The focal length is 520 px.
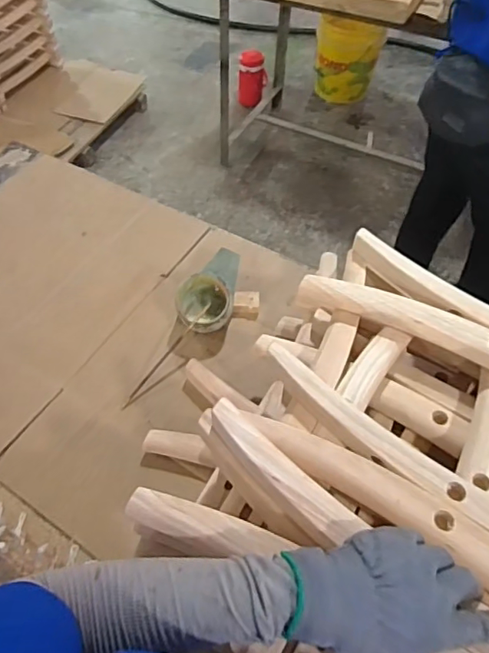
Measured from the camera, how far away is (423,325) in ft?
2.079

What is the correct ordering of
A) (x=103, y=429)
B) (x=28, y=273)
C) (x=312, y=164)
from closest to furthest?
(x=103, y=429) < (x=28, y=273) < (x=312, y=164)

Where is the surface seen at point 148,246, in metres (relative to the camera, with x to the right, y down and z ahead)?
(-0.174, -0.146, 0.916)

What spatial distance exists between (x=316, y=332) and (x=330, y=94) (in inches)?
89.32

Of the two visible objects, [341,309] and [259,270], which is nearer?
[341,309]

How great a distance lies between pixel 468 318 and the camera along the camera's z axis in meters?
0.651

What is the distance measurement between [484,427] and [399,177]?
196.7 centimetres

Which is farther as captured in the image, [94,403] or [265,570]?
[94,403]

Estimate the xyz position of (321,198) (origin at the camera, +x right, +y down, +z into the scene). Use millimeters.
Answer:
(327, -554, 2218)

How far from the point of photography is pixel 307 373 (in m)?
0.581

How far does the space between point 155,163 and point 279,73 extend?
0.801 m

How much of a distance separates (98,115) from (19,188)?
159.1cm

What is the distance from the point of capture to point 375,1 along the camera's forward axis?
1434 mm

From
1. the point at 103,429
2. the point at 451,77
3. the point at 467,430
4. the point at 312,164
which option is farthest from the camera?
the point at 312,164

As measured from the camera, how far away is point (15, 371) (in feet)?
2.490

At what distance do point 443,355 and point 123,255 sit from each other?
54.4 centimetres

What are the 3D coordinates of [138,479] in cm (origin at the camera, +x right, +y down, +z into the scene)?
(-14.0, 19.9, 68.3)

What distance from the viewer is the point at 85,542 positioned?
2.106ft

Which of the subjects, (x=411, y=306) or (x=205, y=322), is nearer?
(x=411, y=306)

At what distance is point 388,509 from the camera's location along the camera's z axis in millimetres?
515

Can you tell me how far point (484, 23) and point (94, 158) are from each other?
1844mm

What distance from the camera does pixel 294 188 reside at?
227.6 centimetres

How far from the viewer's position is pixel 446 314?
0.645 metres
